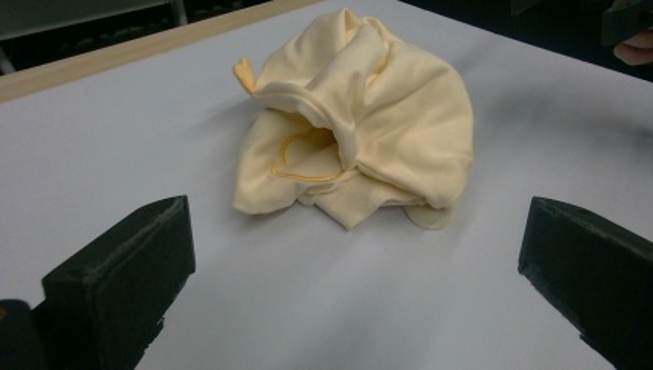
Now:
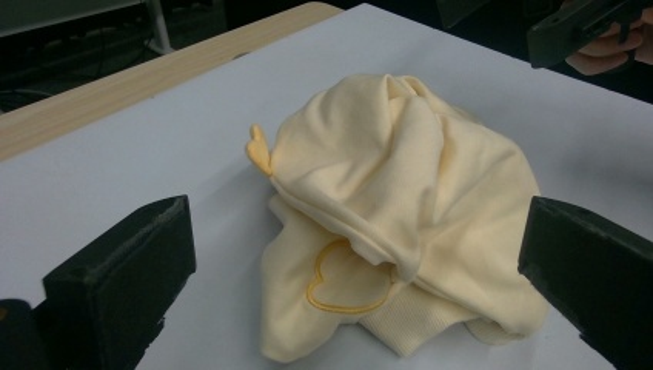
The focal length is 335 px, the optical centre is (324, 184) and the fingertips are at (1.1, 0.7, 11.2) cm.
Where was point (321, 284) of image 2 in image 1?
[283, 166]
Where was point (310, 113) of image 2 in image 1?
[288, 47]
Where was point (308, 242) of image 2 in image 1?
[274, 129]
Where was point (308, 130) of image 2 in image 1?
[285, 59]
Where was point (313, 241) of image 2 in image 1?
[278, 129]
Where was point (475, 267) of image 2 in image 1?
[409, 157]
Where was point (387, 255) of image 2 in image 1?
[324, 116]
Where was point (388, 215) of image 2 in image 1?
[325, 86]
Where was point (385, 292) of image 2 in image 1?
[335, 174]
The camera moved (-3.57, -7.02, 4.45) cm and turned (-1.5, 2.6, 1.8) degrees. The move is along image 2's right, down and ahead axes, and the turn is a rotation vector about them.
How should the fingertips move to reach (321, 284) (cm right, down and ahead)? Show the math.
Same point in image 1: (283, 166)
Lens distortion: small
With the camera's turn undone = (283, 166) rotated by (1.5, -2.6, -1.8) degrees = (267, 159)
Parallax in y = 159 - 284 = -125 px
Pixels from centre = 159 - 184 = -25 px
Depth = (focal length × move down - pixels from centre × move ahead) / parallax = (335 × (-7.02) - (-25) × 4.45) / (-125) = (-2351.7 - (-111.25)) / (-125) = -2240.45 / (-125) = 17.9 cm
Right of the camera = (x - centre x) × depth / focal length = (321 - 324) × 17.9 / 335 = -0.2 cm
Down from the camera = (y - centre y) × depth / focal length = (284 - 184) × 17.9 / 335 = 5.3 cm
Offset = (right, down, depth) - fingertips = (-0.2, 5.3, 17.9) - (1.1, 0.7, 11.2) = (-1.3, 4.6, 6.7) cm
Between the fingers? no
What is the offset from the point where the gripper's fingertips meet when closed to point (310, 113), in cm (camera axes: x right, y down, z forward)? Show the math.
Same point in image 1: (288, 47)
Lens distortion: small
With the camera's turn undone = (288, 47) rotated by (1.5, -2.6, -1.8) degrees = (268, 37)
Parallax in y = 37 - 113 = -76 px
Pixels from centre = 37 - 184 = -147 px
Depth = (focal length × move down - pixels from centre × move ahead) / parallax = (335 × (-7.02) - (-147) × 4.45) / (-76) = (-2351.7 - (-654.15)) / (-76) = -1697.55 / (-76) = 22.3 cm
Right of the camera = (x - centre x) × depth / focal length = (310 - 324) × 22.3 / 335 = -0.9 cm
Down from the camera = (y - centre y) × depth / focal length = (113 - 184) × 22.3 / 335 = -4.7 cm
Offset = (right, down, depth) - fingertips = (-0.9, -4.7, 22.3) - (1.1, 0.7, 11.2) = (-2.0, -5.4, 11.1) cm
Between the fingers? no
